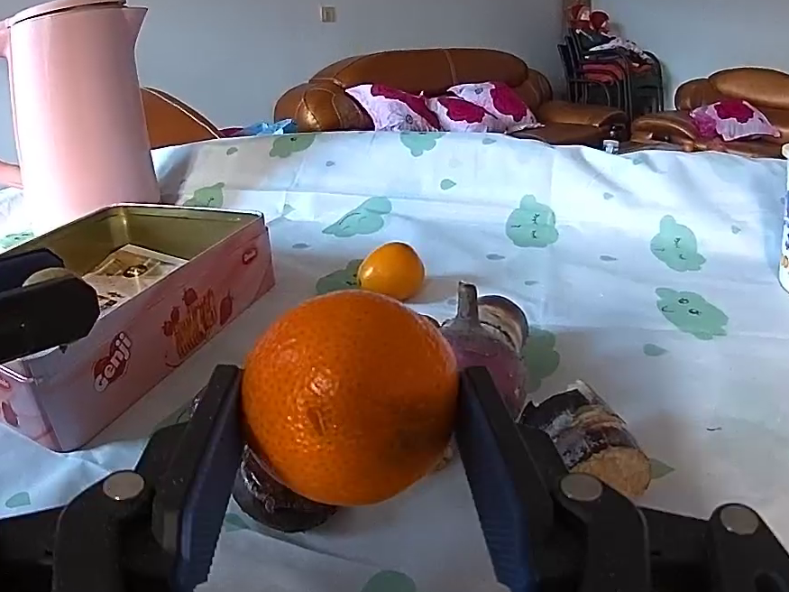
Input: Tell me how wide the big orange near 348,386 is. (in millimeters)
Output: 42
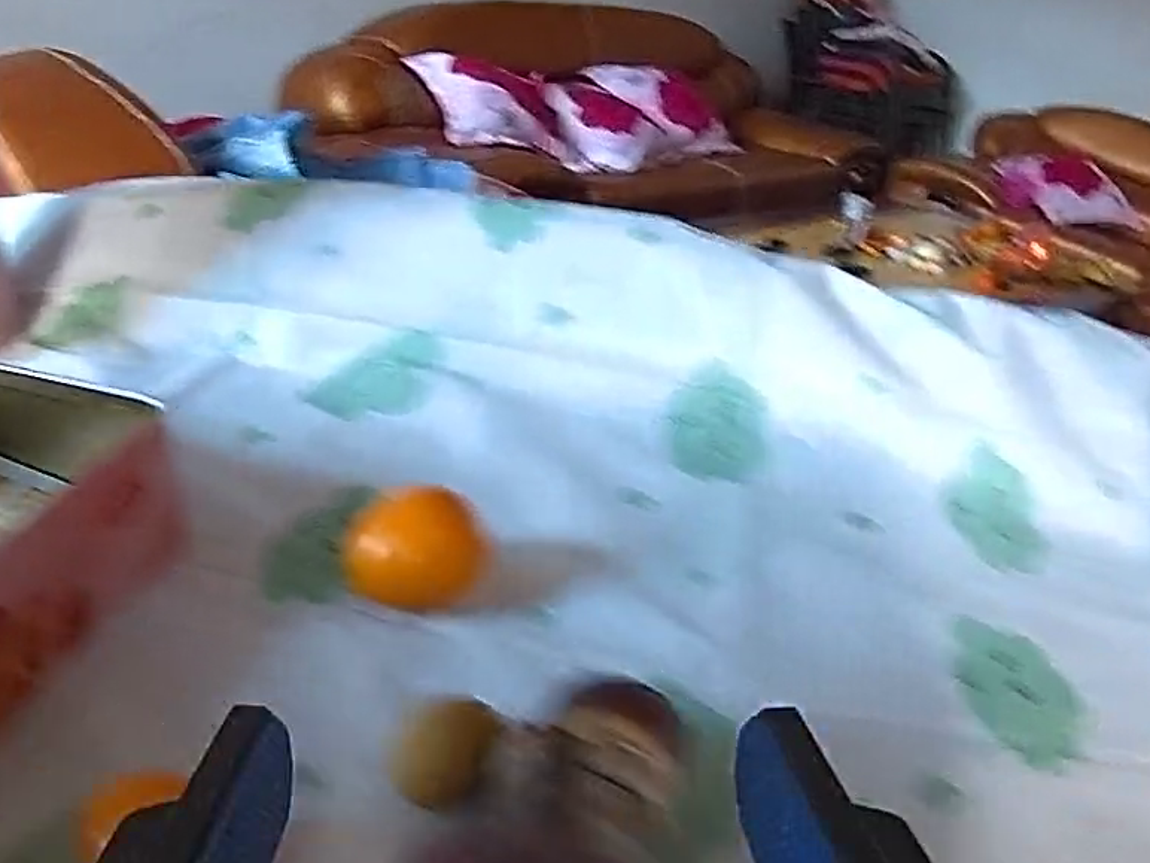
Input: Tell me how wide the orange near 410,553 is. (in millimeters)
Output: 42
